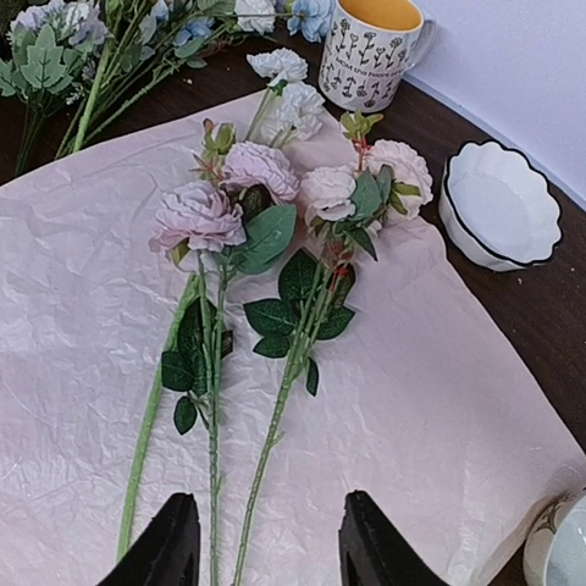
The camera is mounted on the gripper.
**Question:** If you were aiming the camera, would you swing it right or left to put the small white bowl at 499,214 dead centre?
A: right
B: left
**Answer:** A

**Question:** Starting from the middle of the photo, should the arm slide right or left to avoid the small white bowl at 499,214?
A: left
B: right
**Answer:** A

